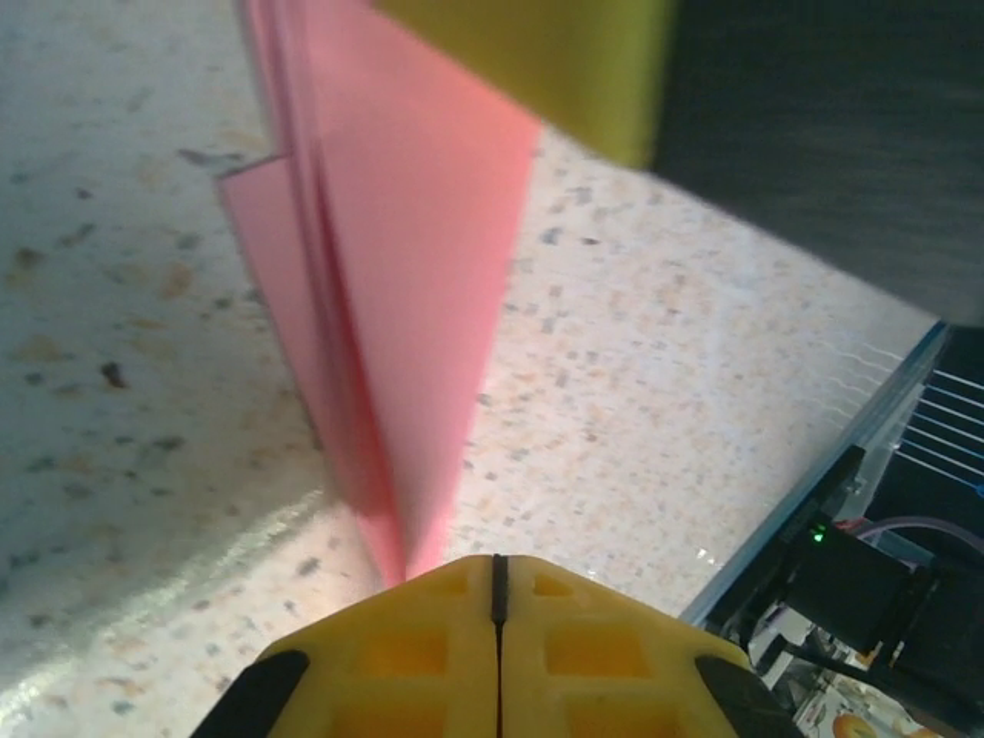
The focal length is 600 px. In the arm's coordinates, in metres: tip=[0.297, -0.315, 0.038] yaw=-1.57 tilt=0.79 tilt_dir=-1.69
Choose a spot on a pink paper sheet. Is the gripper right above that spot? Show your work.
Pink paper sheet: at (397, 191)
Going straight down, the gripper lands at: (399, 501)
Gap right in the picture: about 0.005 m
Gap up in the picture: about 0.055 m
Picture right, in the arm's axes = (cos(yaw), sin(yaw)) = (cos(-1.57), sin(-1.57)) = (0.001, -1.000)
Picture up, in the arm's axes = (-sin(yaw), cos(yaw)) = (1.000, 0.001)
Move = gap right * picture right + gap up * picture up = 0.005 * (0.001, -1.000) + 0.055 * (1.000, 0.001) = (0.055, -0.005) m
Goal = tip + move = (0.297, -0.315) + (0.055, -0.005) = (0.352, -0.320) m
Length of the move = sqrt(0.055^2 + (-0.005)^2) = 0.055 m
Lined up (within 0.02 m)? 0.055 >= 0.02, so no
